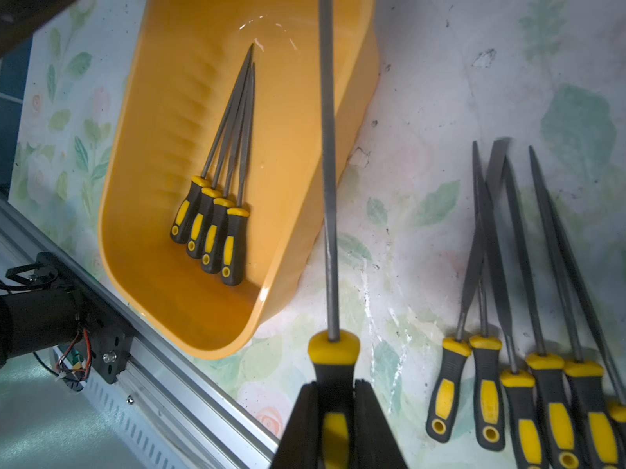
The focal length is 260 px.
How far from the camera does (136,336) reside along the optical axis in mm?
300

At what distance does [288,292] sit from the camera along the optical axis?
0.195m

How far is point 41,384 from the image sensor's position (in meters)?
0.380

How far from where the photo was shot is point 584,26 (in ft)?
0.459

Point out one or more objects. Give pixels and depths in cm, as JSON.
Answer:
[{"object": "shallow yellow-orange plastic storage box", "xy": [142, 284], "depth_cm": 21.0}]

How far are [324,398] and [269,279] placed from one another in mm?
74

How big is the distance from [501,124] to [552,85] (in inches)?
1.19

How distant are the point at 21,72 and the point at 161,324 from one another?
491mm

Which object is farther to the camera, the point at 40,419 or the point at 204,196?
the point at 40,419

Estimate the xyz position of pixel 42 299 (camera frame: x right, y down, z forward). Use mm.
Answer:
(-289, 66, 298)

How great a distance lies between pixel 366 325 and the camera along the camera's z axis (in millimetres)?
190

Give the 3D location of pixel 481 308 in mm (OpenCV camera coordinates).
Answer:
(106, 43, 159)

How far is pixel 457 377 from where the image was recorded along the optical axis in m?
0.156

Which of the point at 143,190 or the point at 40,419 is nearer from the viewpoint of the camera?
the point at 143,190

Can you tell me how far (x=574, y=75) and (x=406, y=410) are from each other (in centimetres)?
21.8

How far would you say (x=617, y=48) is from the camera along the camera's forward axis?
13.4 cm

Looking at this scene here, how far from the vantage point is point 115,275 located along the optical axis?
20.7cm

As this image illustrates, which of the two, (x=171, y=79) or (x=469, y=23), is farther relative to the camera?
(x=171, y=79)
